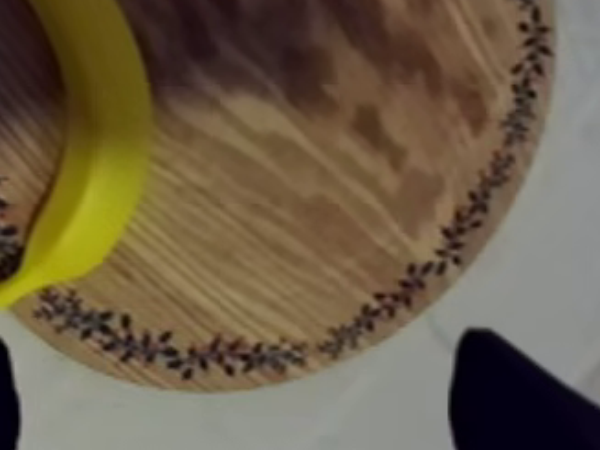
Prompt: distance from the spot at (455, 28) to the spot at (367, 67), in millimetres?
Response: around 51 mm

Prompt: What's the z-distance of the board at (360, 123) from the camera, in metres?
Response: around 0.331 m

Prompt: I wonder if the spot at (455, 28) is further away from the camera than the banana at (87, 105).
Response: yes

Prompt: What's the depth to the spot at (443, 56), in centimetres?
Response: around 33.3 cm

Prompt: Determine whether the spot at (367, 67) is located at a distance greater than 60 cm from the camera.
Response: no

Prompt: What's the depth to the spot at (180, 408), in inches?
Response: around 14.6 in

